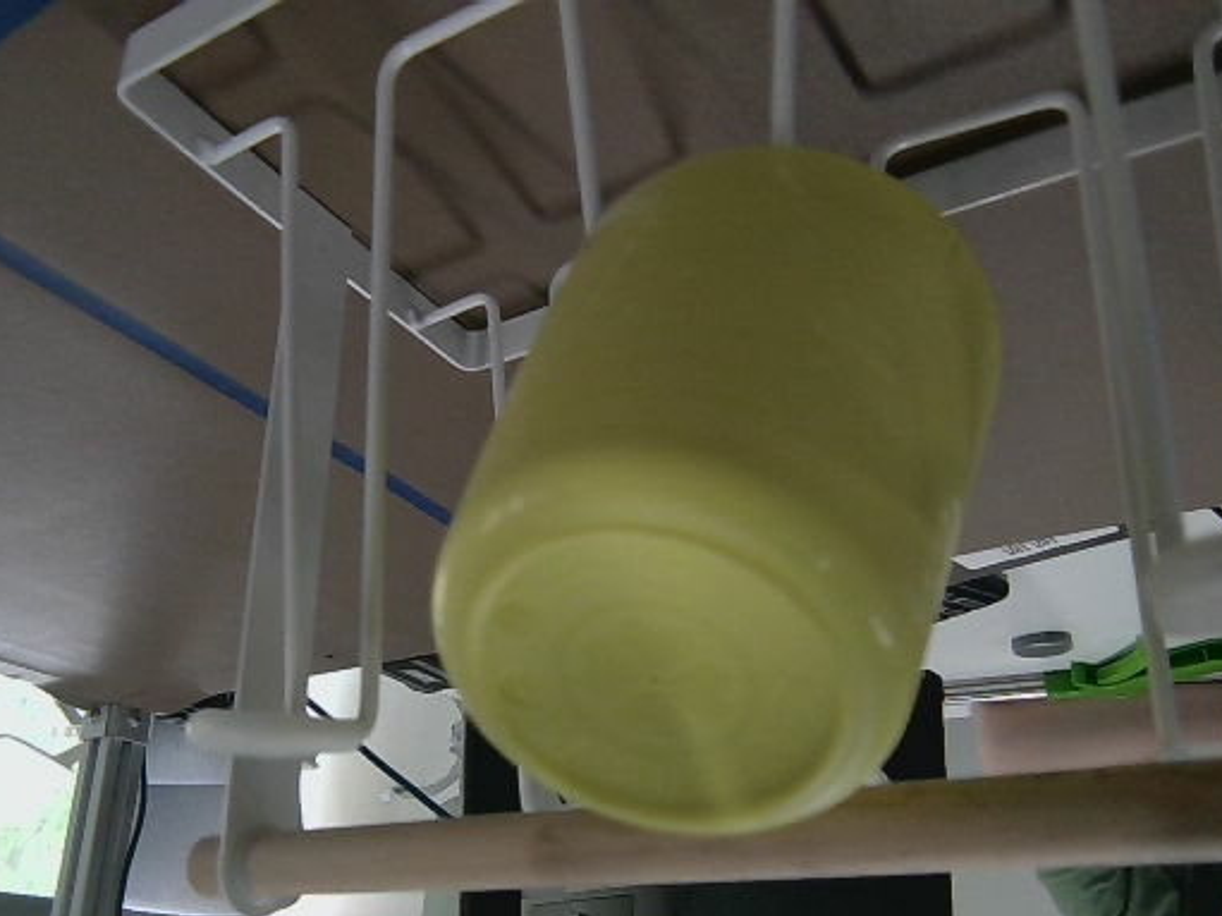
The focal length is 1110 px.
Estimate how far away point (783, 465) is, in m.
0.10
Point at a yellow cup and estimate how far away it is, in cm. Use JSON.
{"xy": [728, 477], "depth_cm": 10.3}
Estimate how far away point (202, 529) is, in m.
0.49
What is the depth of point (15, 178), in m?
0.28
